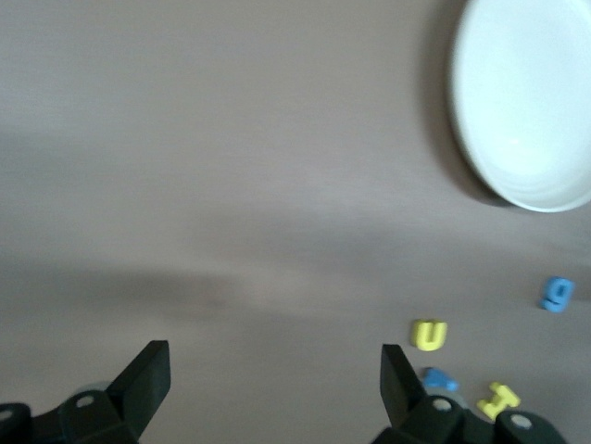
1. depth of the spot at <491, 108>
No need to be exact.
28 cm
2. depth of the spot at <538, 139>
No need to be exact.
30 cm
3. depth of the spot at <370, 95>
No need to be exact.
25 cm
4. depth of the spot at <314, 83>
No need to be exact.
24 cm
